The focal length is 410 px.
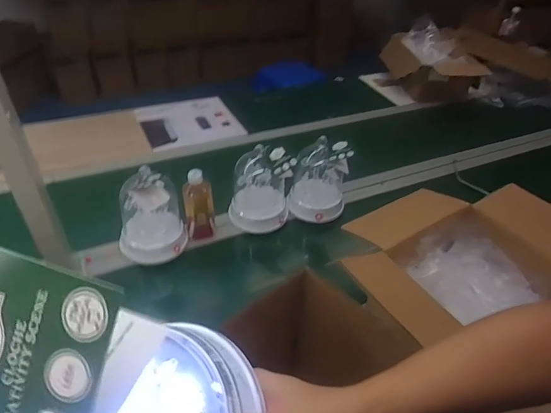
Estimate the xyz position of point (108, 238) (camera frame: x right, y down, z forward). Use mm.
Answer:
(-480, 93, 1181)

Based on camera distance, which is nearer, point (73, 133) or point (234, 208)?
point (234, 208)

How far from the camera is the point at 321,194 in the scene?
110.1 centimetres

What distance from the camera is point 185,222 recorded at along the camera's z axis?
95.6 centimetres

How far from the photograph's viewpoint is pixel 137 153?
1253mm

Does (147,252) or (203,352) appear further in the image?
(147,252)

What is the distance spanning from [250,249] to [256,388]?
867mm

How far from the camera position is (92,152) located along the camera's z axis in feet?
4.063

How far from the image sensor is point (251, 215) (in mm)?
1022

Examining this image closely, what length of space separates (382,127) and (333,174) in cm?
43.6

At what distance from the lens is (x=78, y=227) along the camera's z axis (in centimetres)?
116.2

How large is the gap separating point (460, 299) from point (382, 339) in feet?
1.154

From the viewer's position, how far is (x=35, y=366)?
137 mm

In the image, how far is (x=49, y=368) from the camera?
0.136 meters

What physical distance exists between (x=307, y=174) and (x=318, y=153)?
7.1 cm

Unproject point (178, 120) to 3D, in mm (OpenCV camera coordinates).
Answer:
(-328, -292, 1394)

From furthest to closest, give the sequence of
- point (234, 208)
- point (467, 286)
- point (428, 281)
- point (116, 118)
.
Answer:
point (116, 118)
point (234, 208)
point (428, 281)
point (467, 286)

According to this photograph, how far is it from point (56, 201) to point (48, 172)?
8.9 cm

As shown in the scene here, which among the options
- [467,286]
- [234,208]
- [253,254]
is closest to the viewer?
[467,286]

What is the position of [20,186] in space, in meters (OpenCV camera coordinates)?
(-0.437, -0.034, 0.705)

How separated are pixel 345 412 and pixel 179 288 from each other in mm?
842

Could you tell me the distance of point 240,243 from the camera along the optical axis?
3.780 ft
